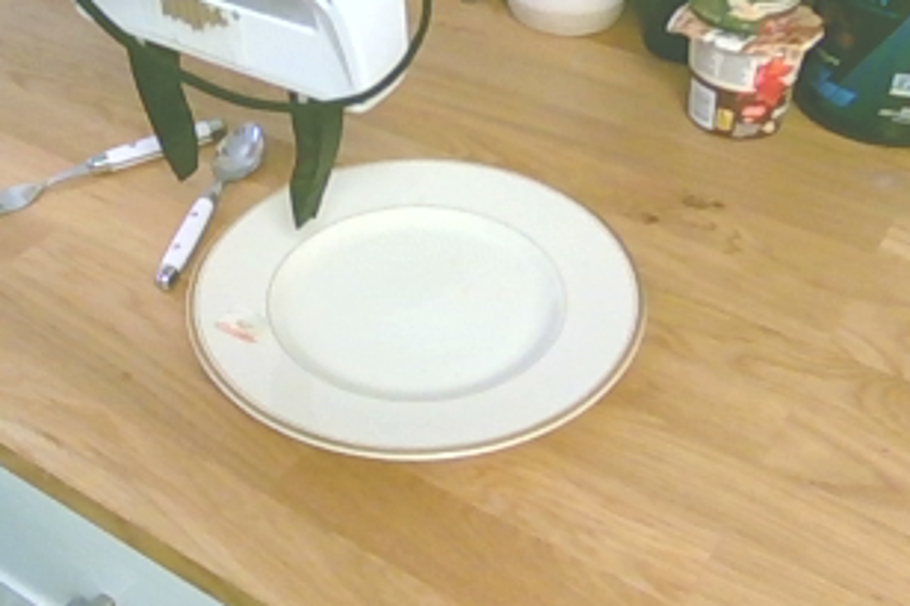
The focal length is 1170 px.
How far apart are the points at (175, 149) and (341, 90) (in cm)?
15.1
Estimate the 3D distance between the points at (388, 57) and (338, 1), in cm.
4.3
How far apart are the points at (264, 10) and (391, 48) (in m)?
0.064
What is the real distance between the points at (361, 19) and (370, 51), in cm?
1.7
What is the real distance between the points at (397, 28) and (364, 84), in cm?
3.1
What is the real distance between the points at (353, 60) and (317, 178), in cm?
10.3
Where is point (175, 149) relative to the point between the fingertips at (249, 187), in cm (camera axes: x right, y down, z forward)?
-4.2, -2.2, -0.1
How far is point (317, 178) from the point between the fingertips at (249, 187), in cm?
6.1
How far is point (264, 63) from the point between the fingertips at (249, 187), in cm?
11.0
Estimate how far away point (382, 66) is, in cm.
55.0
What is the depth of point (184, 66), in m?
0.647
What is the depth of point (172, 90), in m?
0.645
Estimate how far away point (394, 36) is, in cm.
55.2
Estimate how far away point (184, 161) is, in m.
0.675
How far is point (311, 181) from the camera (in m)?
0.623
